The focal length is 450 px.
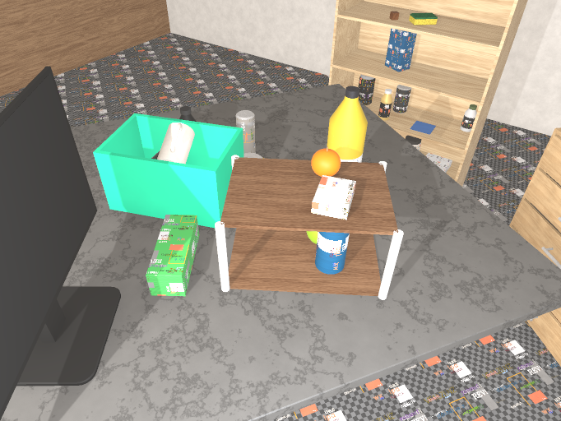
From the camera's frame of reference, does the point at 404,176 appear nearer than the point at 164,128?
No

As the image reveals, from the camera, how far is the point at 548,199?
1562mm

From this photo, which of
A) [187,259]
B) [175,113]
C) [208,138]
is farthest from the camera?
[175,113]

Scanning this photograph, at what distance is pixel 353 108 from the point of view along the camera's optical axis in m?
0.996

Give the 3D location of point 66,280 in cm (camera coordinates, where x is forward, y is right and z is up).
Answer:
(95.2, -46.1, -15.1)

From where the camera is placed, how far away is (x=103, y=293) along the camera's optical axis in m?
0.913

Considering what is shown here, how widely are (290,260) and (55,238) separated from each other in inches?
18.82

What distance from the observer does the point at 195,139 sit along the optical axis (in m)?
1.176

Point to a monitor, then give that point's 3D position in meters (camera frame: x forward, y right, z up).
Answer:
[19, 266], at (0.687, -0.405, -0.086)

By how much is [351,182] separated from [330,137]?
0.196 m

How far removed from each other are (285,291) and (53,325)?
0.447 metres

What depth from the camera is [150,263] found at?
2.982 feet

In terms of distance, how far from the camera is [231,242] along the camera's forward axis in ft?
3.460

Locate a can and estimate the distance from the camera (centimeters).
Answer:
[248, 129], 127.3 centimeters

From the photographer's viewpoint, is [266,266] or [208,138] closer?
[266,266]

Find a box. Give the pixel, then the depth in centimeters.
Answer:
(173, 256), 92.6 centimeters

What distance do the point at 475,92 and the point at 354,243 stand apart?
3.735 ft

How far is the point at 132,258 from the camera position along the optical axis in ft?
3.303

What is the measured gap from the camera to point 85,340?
82.6 cm

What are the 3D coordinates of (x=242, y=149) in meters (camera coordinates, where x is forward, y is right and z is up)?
(1.159, -0.099, 0.159)
